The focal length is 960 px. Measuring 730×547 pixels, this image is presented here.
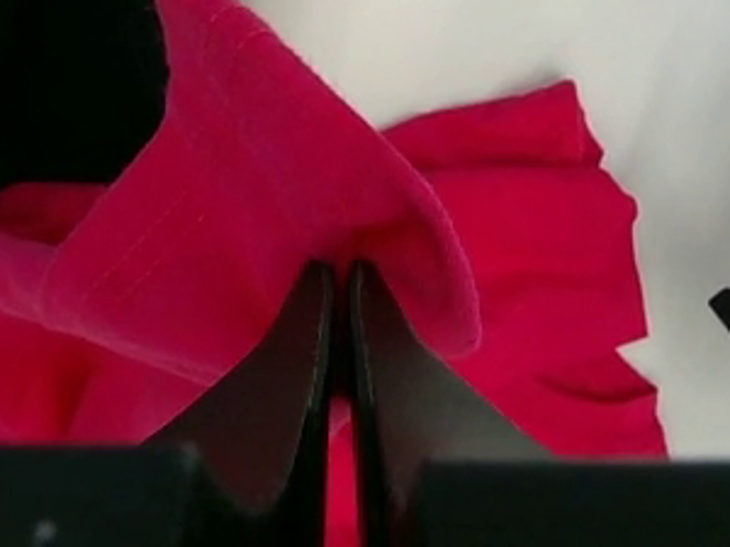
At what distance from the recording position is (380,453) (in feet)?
0.265

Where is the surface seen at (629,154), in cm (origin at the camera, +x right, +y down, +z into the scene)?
(14.9, -6.8, 53.5)

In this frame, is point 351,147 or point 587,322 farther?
point 587,322

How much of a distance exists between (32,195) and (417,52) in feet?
0.704

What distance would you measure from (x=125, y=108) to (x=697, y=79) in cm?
32.4

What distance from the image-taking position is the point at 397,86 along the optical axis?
1.662ft

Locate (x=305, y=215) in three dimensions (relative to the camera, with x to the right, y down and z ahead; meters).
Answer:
(-0.009, -0.009, 0.148)

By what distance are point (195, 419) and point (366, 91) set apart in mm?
429

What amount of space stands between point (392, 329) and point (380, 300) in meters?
0.013

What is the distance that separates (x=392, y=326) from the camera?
11.6cm

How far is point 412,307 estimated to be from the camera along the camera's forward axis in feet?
0.474

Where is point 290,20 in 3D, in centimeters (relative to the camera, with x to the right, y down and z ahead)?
(-3.9, -13.4, 49.3)

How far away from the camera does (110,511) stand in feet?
0.114

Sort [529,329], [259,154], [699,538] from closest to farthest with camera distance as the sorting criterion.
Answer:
[699,538] < [259,154] < [529,329]

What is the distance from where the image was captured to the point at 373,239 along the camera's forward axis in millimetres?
142

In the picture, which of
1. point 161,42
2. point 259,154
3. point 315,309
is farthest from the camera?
point 161,42

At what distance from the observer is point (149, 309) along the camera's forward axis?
170 millimetres

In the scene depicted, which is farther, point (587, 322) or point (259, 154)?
point (587, 322)

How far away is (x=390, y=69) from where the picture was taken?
505 millimetres

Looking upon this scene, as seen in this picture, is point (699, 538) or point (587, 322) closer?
point (699, 538)

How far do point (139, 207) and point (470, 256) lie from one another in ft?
1.174

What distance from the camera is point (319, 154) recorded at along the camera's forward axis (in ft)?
0.466

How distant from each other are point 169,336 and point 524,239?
0.370 m
